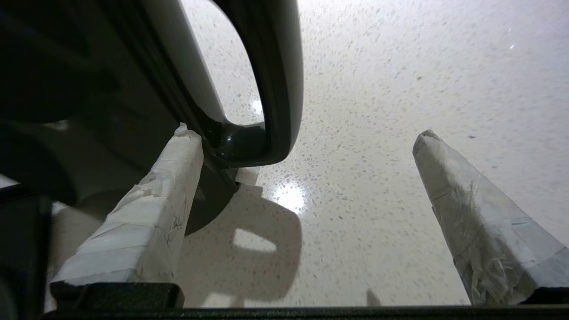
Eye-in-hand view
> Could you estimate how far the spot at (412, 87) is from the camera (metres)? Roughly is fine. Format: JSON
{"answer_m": 0.29}
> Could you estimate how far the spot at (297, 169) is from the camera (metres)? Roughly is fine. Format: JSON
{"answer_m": 0.25}
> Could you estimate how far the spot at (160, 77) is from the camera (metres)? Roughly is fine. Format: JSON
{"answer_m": 0.11}
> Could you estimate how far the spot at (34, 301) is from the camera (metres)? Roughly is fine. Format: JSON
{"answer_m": 0.21}
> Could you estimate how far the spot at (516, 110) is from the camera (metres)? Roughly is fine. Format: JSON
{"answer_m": 0.28}
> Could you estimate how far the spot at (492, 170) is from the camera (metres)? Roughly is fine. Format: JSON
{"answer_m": 0.25}
